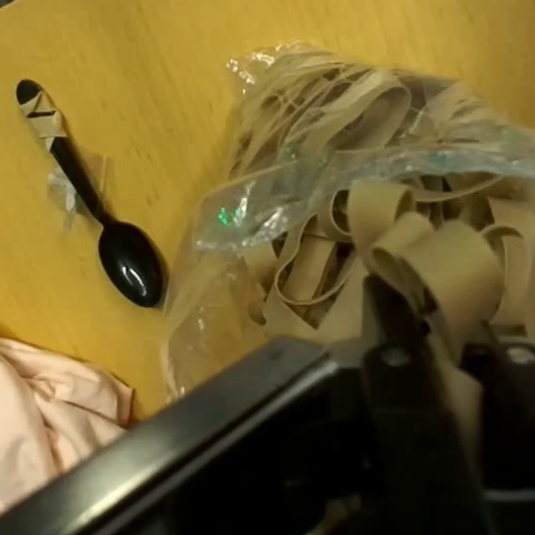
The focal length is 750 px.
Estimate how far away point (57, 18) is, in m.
0.431
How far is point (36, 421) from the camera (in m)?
0.467
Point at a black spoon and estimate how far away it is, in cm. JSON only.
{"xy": [130, 258], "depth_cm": 46.6}
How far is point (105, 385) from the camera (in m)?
0.500
